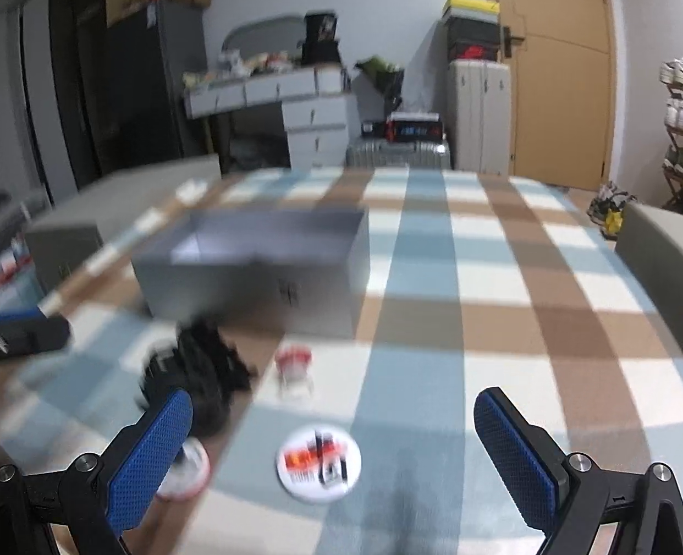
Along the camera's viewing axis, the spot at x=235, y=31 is 1.718 m out.
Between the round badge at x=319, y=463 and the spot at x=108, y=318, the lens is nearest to the round badge at x=319, y=463.
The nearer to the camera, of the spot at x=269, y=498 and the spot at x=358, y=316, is the spot at x=269, y=498.
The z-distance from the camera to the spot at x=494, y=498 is 0.127 m.
